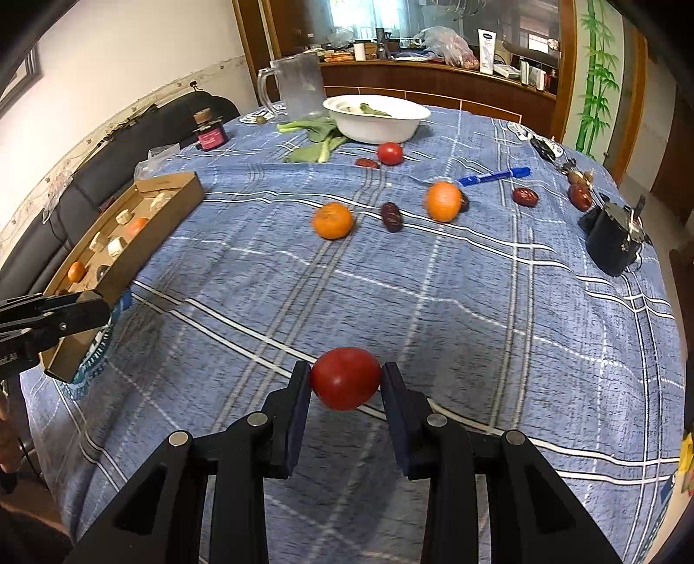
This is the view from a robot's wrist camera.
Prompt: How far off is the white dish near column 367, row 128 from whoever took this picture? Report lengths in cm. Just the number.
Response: 29.3

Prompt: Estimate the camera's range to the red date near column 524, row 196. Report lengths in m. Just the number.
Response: 0.221

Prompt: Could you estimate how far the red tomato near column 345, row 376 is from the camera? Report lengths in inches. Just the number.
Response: 4.2

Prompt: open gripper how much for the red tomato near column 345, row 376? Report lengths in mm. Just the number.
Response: 29

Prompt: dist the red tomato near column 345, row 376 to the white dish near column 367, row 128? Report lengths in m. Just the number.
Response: 0.315

